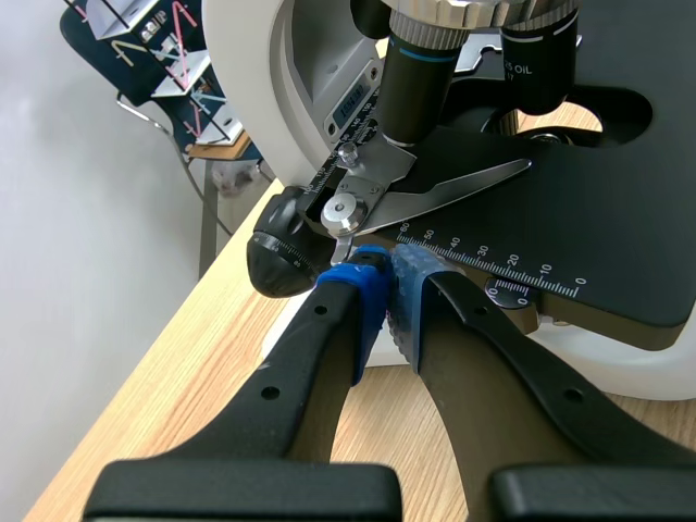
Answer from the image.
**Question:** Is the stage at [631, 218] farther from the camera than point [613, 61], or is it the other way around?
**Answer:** The more distant is point [613, 61].

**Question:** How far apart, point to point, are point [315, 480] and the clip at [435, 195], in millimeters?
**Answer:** About 123 millimeters apart.

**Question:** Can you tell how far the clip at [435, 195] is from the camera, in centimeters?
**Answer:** 15.3 centimeters from the camera.

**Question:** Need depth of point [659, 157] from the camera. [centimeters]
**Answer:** About 12.9 centimeters from the camera.

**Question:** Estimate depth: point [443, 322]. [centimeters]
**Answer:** It's about 9.9 centimeters away.

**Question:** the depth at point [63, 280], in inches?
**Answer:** It's roughly 43.8 inches from the lens.

